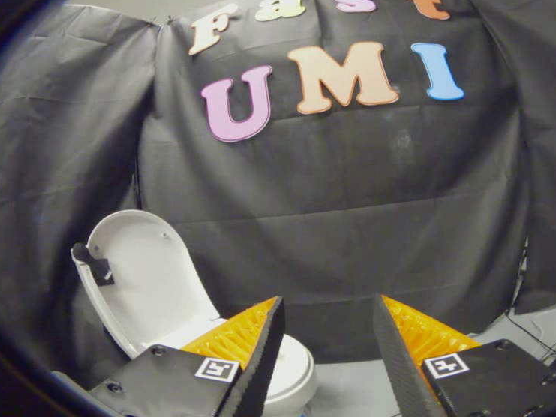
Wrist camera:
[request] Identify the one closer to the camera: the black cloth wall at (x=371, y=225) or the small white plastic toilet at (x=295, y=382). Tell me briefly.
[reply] the small white plastic toilet
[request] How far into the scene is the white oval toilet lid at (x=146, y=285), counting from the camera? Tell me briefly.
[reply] Roughly 57.8 centimeters from the viewpoint.
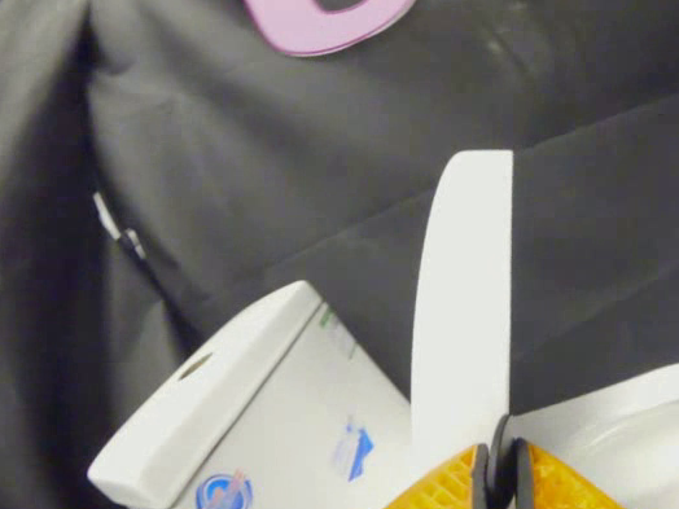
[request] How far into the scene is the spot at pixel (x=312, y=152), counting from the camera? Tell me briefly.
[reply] Roughly 67.5 centimeters from the viewpoint.
